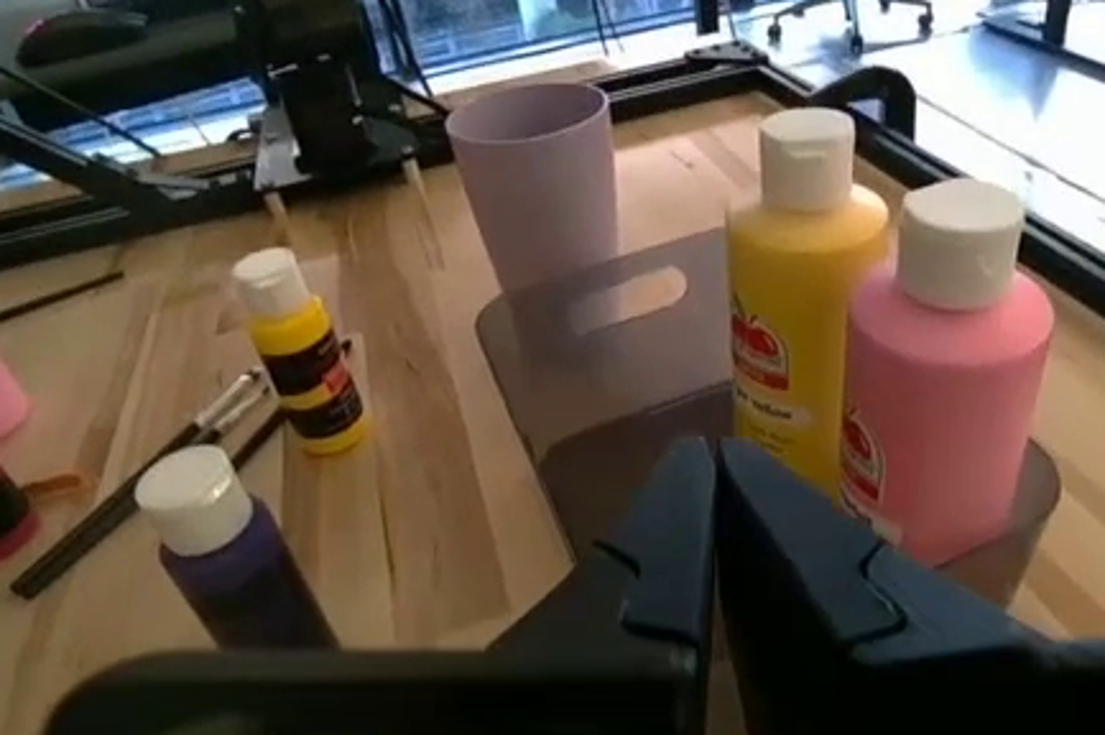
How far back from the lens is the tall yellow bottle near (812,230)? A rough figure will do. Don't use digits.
twenty-four centimetres

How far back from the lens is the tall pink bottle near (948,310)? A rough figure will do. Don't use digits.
twenty centimetres

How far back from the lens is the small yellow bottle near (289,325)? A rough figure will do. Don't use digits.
thirty-six centimetres

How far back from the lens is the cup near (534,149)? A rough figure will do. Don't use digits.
thirty-six centimetres

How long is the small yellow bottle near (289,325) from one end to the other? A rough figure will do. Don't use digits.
ten centimetres

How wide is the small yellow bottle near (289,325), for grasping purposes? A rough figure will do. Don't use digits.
three centimetres

